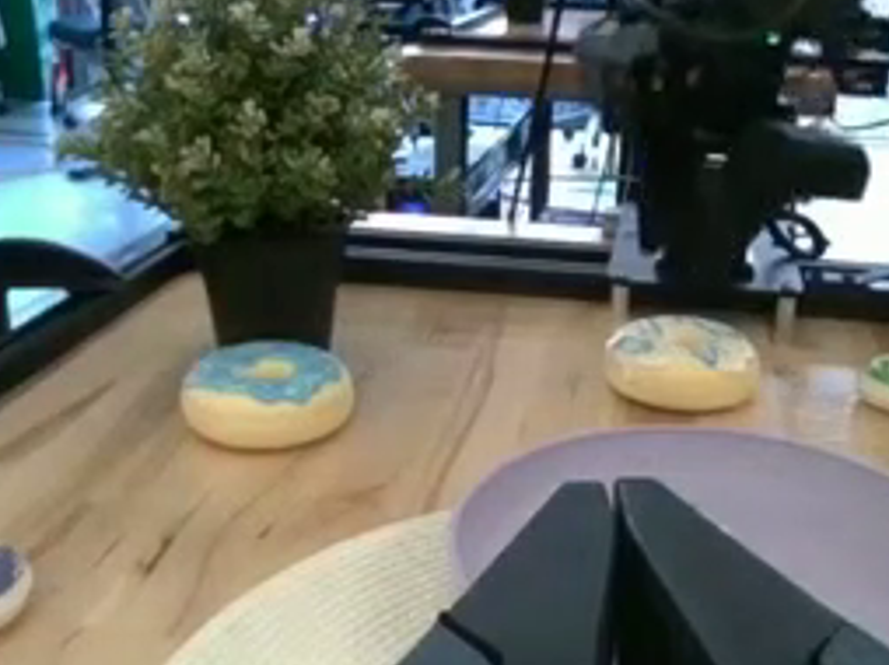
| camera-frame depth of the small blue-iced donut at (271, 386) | 0.538 meters |
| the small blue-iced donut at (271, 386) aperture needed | 0.079 meters |
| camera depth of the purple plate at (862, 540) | 0.456 meters |
